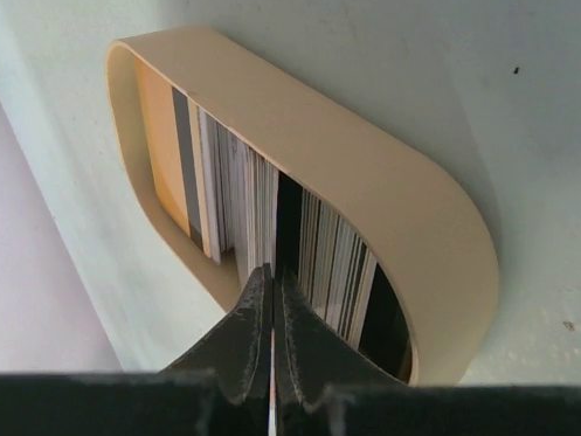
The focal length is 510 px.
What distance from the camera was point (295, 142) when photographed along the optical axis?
0.148 m

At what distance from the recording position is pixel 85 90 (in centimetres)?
42.3

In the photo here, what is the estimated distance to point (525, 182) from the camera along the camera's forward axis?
0.130 metres

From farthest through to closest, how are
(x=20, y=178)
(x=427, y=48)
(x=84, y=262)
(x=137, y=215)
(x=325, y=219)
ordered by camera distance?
(x=20, y=178) → (x=84, y=262) → (x=137, y=215) → (x=325, y=219) → (x=427, y=48)

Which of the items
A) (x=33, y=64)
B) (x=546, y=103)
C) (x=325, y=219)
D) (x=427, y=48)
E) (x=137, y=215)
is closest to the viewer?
(x=546, y=103)

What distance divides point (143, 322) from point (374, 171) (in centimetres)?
54.5

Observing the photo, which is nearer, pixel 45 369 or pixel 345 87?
pixel 345 87

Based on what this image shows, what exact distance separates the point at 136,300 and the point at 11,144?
0.553 meters

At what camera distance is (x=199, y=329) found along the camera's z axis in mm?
432

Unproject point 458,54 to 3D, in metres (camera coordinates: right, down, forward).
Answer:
(0.044, -0.042, 0.131)

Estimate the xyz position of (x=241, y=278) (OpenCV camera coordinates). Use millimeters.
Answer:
(-22, 27, 224)

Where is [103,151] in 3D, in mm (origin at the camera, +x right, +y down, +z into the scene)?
(-170, -61, 454)

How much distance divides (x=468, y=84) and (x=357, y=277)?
0.066 m

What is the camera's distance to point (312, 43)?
0.572 feet

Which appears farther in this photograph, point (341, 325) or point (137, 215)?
point (137, 215)

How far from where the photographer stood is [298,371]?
7.6cm

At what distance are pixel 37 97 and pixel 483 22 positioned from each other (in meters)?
0.605

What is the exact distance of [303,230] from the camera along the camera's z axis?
0.558ft

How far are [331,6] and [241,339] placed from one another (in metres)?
0.115

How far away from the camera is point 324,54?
0.562ft

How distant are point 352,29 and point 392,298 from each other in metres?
0.084

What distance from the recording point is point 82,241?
0.764m
